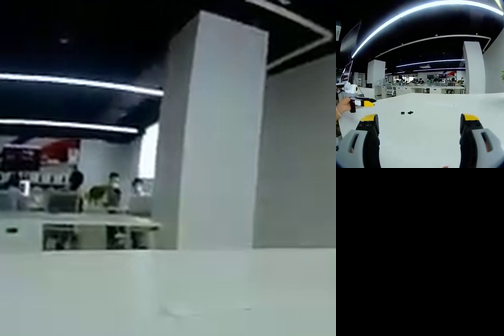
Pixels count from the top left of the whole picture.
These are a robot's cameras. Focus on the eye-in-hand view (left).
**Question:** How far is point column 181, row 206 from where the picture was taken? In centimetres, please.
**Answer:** 281.6 cm

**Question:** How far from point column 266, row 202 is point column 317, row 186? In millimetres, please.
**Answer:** 762 mm

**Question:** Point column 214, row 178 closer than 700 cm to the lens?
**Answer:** yes

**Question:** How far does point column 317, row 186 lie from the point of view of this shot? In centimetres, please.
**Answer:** 314.0 cm

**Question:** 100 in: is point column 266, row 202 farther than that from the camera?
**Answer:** yes

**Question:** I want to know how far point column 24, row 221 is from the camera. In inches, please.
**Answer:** 82.9 in

